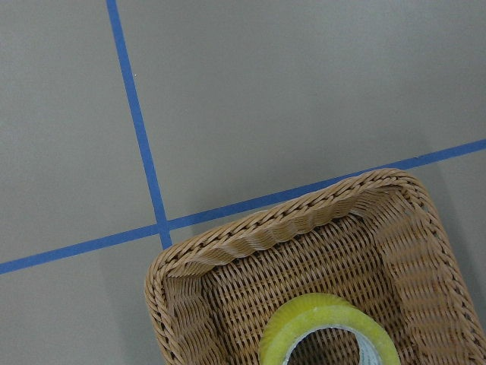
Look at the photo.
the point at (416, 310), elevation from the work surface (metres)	0.03
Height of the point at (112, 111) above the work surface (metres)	0.00
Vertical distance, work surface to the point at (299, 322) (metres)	0.07
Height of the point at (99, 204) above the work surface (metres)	0.00
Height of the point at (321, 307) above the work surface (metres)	0.07
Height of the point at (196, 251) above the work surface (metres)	0.07
